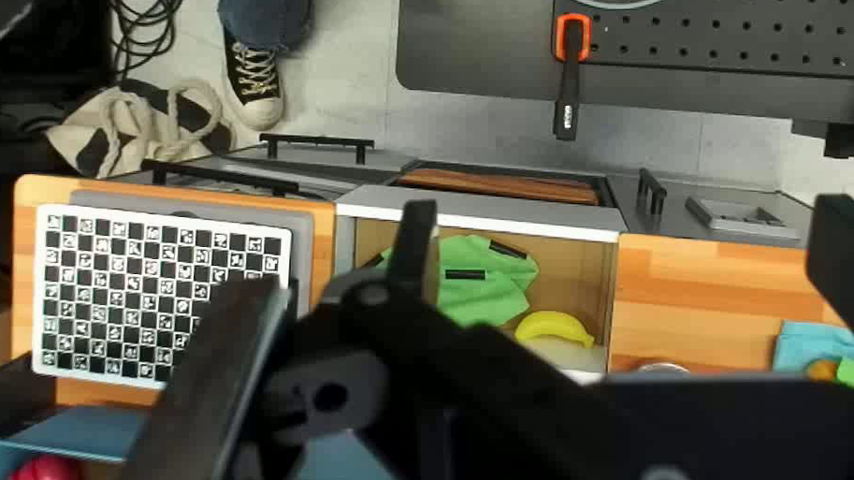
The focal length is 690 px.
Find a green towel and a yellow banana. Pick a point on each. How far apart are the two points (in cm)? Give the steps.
Green towel: pixel (479, 302), depth ≈ 84.2 cm
Yellow banana: pixel (545, 323), depth ≈ 85.1 cm
Gap across the image ≈ 8.6 cm
Depth gap = 85.1 - 84.2 = 0.9 cm
Total distance = √(gap across the image² + depth gap²) = √(8.6² + 0.9²) = 8.6 cm
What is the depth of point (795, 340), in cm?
72.6
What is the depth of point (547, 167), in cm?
133.5
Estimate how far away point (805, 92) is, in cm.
58.6
